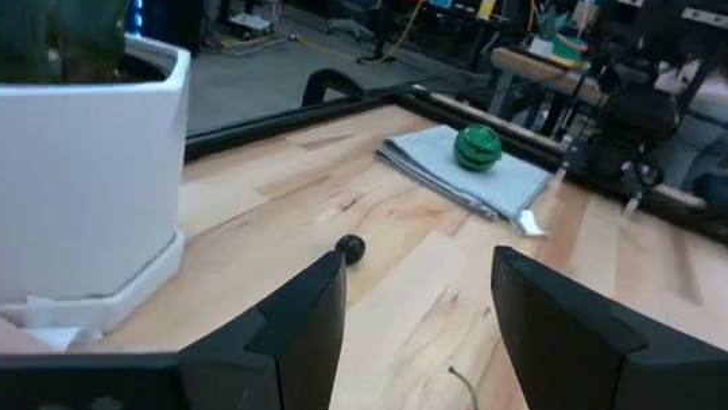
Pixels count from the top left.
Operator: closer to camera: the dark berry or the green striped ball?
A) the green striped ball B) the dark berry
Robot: B)
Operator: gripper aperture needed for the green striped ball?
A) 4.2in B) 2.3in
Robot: B)
